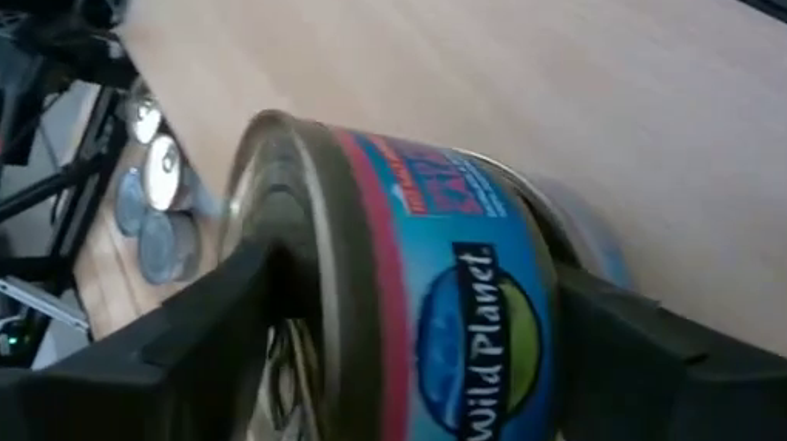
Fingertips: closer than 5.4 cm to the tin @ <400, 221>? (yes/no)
Yes
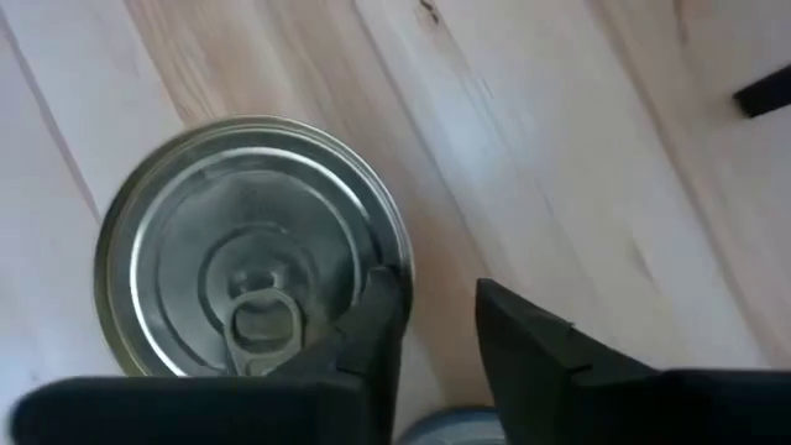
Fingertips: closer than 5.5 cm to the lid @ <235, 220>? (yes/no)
No
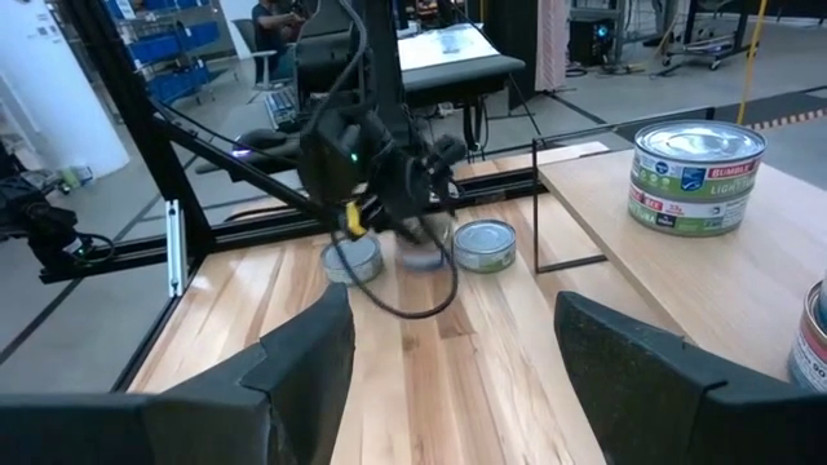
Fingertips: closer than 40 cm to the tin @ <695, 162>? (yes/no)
Yes
